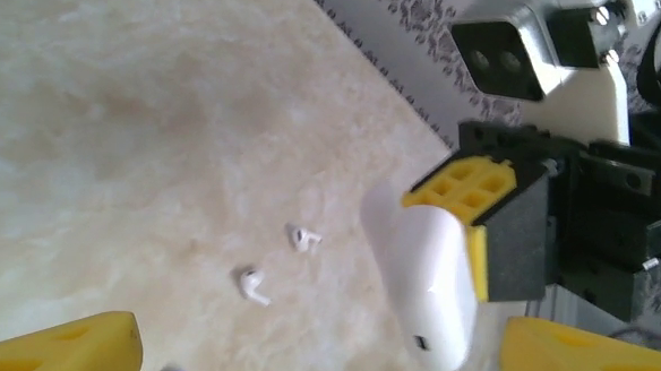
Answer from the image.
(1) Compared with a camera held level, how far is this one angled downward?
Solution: 44°
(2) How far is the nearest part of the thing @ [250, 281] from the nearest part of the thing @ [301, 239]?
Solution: 4.7 centimetres
